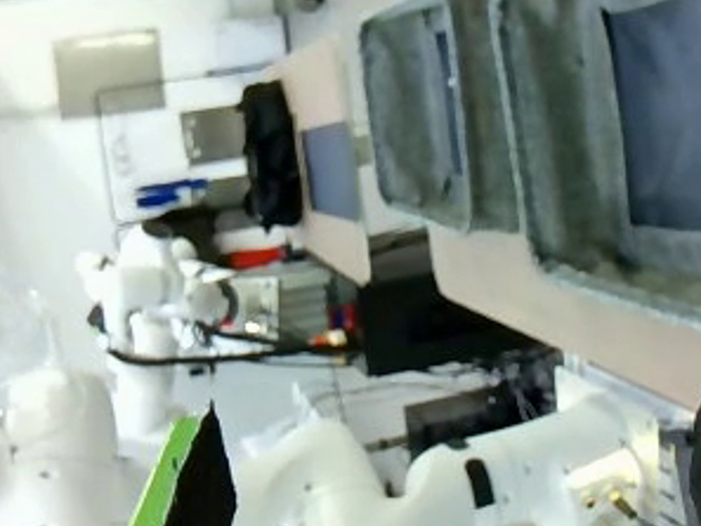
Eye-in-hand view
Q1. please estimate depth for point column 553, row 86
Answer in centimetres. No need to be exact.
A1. 63 cm

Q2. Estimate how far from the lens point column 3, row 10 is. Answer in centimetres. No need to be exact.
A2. 529 cm

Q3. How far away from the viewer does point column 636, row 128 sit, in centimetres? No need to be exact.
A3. 59 cm

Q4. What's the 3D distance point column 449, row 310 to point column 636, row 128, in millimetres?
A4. 1466 mm

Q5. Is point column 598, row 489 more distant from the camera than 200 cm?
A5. No

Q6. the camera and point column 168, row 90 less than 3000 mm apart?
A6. No

